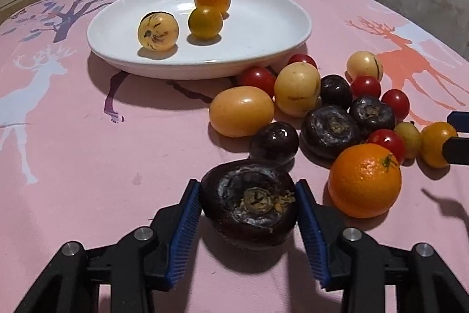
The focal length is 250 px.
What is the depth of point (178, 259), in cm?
7.4
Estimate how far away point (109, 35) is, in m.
0.248
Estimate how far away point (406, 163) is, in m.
0.170
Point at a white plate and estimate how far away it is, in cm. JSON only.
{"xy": [265, 25], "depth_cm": 30.2}
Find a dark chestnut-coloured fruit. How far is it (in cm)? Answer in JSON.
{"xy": [247, 197], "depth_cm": 10.6}
